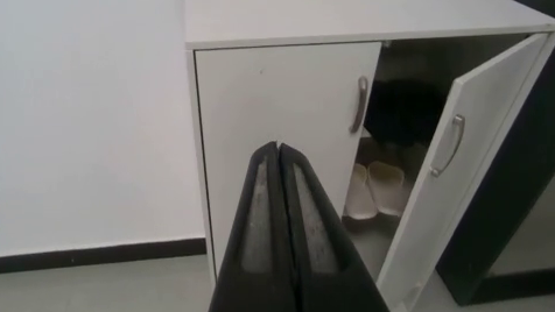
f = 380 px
Depth reading at pixel (49, 149)?
Options: 146 centimetres | 92 centimetres
92 centimetres
the camera and the cabinet located at (343, 5) less than 30 centimetres apart?
Options: Yes | No
No
Find the distance between pixel (155, 167) and the camera.
Options: 101 centimetres | 209 centimetres | 49 centimetres
101 centimetres
Give the depth of pixel (204, 36) relative to the camera.
Options: 87 centimetres | 51 centimetres
51 centimetres
Give me the range from the camera to pixel (552, 234).
Options: 345 centimetres | 637 centimetres | 187 centimetres | 101 centimetres
101 centimetres
I'm trying to figure out if pixel (16, 47) or pixel (118, 171) is closer to the camera. Which?
Options: pixel (118, 171) | pixel (16, 47)
pixel (16, 47)
What is the depth value of pixel (88, 286)?
Options: 29 centimetres | 57 centimetres | 112 centimetres
112 centimetres
